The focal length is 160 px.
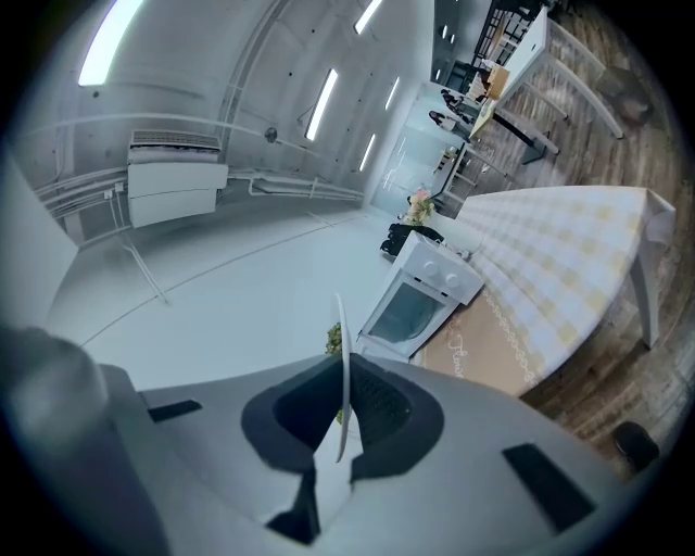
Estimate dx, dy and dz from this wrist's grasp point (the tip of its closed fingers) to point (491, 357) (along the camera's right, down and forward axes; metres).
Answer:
(0.325, 0.130, 0.163)

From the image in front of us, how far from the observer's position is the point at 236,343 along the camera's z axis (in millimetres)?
718

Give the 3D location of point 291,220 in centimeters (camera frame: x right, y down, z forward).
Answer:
(-84.6, -81.8, 234.8)

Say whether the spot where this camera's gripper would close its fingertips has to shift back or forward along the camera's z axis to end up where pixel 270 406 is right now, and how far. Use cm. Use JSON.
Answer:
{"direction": "back", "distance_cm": 5.4}

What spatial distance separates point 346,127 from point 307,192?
9.996 feet

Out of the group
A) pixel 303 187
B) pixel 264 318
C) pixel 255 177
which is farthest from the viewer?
pixel 303 187

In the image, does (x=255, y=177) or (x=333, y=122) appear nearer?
(x=255, y=177)

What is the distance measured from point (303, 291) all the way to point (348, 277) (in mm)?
535

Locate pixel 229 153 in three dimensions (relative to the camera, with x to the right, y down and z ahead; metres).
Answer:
(-1.679, -1.732, 1.716)

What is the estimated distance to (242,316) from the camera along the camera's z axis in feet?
2.82

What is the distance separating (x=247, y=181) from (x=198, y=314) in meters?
2.01

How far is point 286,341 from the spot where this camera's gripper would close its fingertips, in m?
0.88

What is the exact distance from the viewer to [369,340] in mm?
637

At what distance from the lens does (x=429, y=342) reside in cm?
57.2

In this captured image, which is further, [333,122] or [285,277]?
[333,122]

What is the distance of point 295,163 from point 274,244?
257.5 centimetres

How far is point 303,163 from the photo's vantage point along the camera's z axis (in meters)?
3.28

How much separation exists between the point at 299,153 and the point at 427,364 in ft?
13.31

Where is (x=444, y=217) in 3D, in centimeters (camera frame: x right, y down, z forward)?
(38.1, -22.5, 57.0)

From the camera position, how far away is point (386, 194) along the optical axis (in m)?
5.11

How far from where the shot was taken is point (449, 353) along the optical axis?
16.76 inches

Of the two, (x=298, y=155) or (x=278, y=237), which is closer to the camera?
(x=278, y=237)

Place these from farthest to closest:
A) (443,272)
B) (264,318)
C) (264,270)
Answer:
(264,270) > (264,318) > (443,272)

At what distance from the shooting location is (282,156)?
2673mm

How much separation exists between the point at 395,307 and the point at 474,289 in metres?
0.37

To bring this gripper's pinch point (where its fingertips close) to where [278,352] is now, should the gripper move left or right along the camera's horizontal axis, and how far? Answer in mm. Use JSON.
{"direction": "left", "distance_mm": 356}

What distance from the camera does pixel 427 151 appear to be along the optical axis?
4117mm
